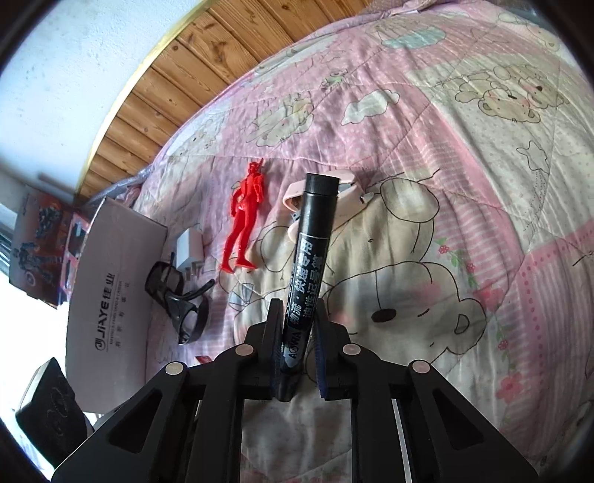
I'd like to know the width of the marker.
=> 0.5 inches.
How far is it from the stapler @ (349, 207) over to the marker @ (310, 256)?
=> 2.8 inches.
How far from the camera would you say the stapler is?
=> 5.7 inches.
